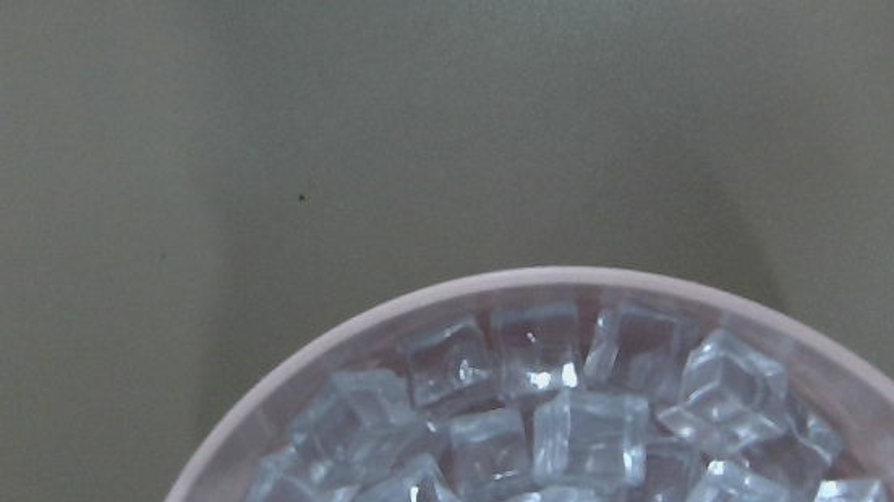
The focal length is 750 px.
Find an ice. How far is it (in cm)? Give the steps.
Position in the image: (588, 434)
Opposite edges: (535, 436), (643, 444)
Size in the image = sqrt((643 - 535)^2 + (444 - 436)^2) = 108 px
True size: about 2.7 cm
Distance from the camera = focal length * true size / size in the image = 750 * 2.7 / 108 = 18.8 cm
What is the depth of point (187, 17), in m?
0.265
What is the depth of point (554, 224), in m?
0.251
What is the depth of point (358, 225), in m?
0.257
